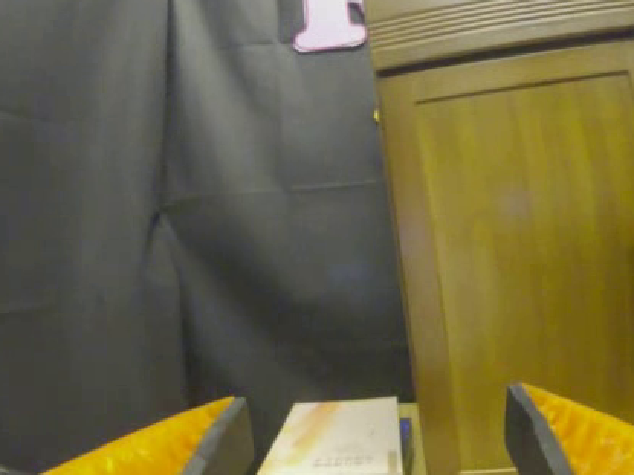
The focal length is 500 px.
The shoe cabinet located at 559,217 appears at a camera distance of four hundred nineteen millimetres.
Compared with the spot at pixel 478,474, the spot at pixel 324,89 is farther from the lens by five hundred ninety-three millimetres.
The distance between the camera and the spot at pixel 602,235 comes out to four hundred five millimetres.
